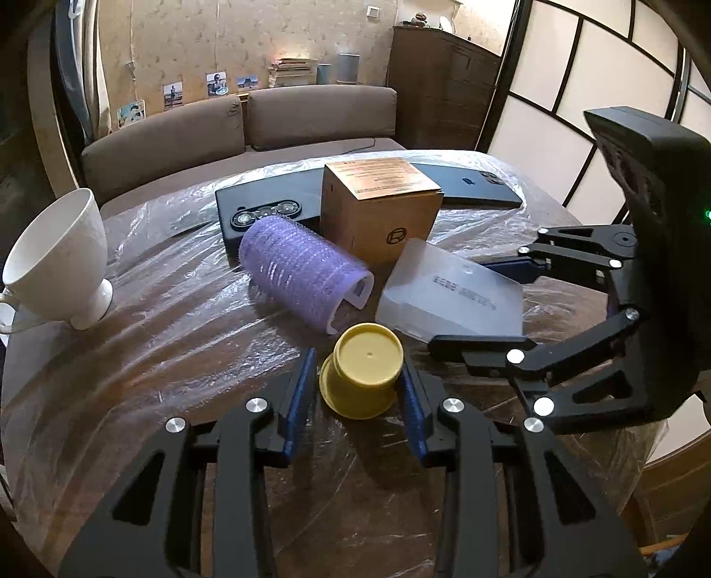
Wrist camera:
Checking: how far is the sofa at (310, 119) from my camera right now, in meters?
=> approx. 1.295 m
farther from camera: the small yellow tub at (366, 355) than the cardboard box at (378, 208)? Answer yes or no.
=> no
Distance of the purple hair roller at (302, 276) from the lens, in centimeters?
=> approx. 12.6 cm
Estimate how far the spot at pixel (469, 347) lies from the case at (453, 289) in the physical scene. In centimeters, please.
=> approx. 3.5 cm
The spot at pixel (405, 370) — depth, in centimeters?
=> approx. 9.6 cm
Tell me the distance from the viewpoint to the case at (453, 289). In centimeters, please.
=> approx. 13.5 cm
